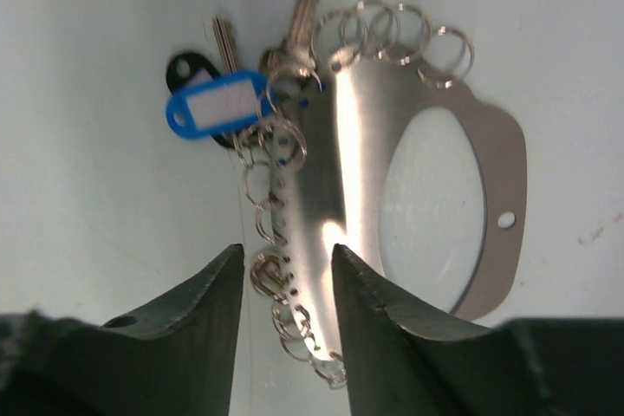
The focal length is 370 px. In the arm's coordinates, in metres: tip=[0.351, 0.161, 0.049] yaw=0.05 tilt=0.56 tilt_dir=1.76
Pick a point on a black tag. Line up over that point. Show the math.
Black tag: at (181, 69)
Spot straight below the gripper: (294, 219)
Offset right in the image: about -0.050 m
Offset up in the image: about 0.070 m
Image right, in the arm's axes = (cos(yaw), sin(yaw)) = (cos(0.05), sin(0.05)) = (0.999, 0.050)
Image up, in the arm's axes = (-sin(yaw), cos(yaw)) = (-0.050, 0.999)
Move = offset right * image right + offset up * image up = -0.050 * (0.999, 0.050) + 0.070 * (-0.050, 0.999) = (-0.053, 0.067) m
Target = tip + move = (0.351, 0.161) + (-0.053, 0.067) = (0.298, 0.228) m
Distance to move = sqrt((-0.053)^2 + 0.067^2) = 0.085 m
Lined up before moving (within 0.02 m)? 0.085 >= 0.02, so no
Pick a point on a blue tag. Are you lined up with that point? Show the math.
Blue tag: at (217, 102)
Spot straight below the gripper: (294, 219)
Offset right in the image: about -0.033 m
Offset up in the image: about 0.056 m
Image right, in the arm's axes = (cos(yaw), sin(yaw)) = (cos(0.05), sin(0.05)) = (0.999, 0.050)
Image up, in the arm's axes = (-sin(yaw), cos(yaw)) = (-0.050, 0.999)
Move = offset right * image right + offset up * image up = -0.033 * (0.999, 0.050) + 0.056 * (-0.050, 0.999) = (-0.036, 0.054) m
Target = tip + move = (0.351, 0.161) + (-0.036, 0.054) = (0.315, 0.215) m
Distance to move = sqrt((-0.036)^2 + 0.054^2) = 0.065 m
Lined up (within 0.02 m)? 0.065 >= 0.02, so no
